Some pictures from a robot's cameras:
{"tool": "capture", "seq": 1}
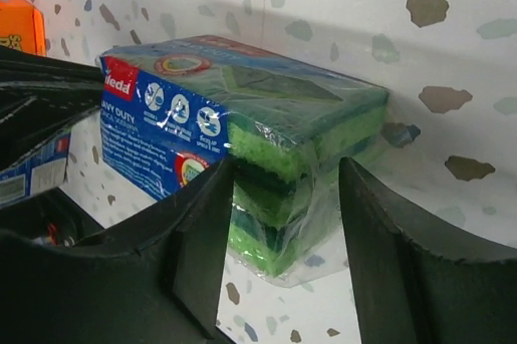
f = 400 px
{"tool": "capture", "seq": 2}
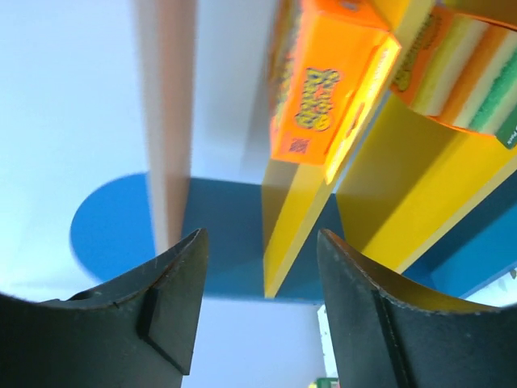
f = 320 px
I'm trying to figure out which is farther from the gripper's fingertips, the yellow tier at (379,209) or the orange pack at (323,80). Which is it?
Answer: The yellow tier
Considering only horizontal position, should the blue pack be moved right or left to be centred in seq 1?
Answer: Right
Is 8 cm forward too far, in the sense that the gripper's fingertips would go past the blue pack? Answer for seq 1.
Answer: Nope
